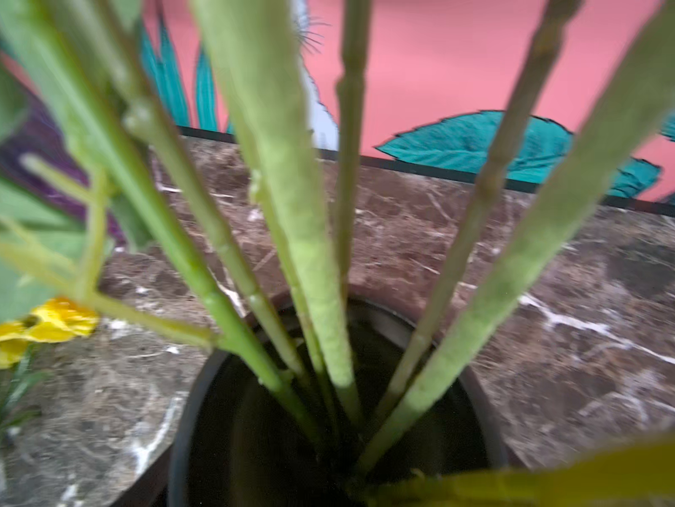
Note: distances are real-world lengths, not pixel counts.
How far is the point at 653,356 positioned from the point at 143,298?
510 millimetres

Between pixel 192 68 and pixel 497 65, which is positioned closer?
pixel 497 65

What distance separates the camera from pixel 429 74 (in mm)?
306

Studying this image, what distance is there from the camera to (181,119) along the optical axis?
42.0 centimetres

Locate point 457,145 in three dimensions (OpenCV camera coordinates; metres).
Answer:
(0.154, -0.128, 0.369)

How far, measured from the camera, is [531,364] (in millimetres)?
268

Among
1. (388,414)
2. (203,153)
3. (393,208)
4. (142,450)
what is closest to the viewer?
(388,414)

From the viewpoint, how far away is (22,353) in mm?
258

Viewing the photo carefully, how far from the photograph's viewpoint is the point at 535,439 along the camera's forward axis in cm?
24.2

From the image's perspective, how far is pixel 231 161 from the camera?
376mm

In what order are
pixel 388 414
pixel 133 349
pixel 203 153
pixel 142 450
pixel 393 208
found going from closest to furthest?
pixel 388 414 < pixel 142 450 < pixel 133 349 < pixel 393 208 < pixel 203 153

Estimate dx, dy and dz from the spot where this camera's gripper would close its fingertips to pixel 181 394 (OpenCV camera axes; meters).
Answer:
(-0.144, 0.068, 0.163)

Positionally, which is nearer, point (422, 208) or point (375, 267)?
point (375, 267)

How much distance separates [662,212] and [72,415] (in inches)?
26.10

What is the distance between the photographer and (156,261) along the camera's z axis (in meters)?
0.315

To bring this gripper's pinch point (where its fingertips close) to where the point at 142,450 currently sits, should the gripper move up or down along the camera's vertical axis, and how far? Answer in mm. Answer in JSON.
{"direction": "down", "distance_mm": 105}

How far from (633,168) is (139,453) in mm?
591

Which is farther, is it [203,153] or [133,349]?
[203,153]

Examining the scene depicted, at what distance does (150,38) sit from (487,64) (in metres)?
0.374

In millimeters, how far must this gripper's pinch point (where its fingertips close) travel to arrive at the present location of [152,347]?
259

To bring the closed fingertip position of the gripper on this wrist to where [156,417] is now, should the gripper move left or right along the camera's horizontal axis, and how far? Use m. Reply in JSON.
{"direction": "left", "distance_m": 0.162}

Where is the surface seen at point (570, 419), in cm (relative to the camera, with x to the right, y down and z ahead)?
(20.5, 13.6, 24.8)

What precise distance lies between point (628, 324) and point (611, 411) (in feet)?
0.283

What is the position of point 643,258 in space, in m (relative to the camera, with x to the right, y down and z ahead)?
(0.337, 0.005, 0.314)

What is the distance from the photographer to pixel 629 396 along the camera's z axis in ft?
0.840

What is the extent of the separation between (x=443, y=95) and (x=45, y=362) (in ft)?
1.585

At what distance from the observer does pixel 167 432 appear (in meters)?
0.244
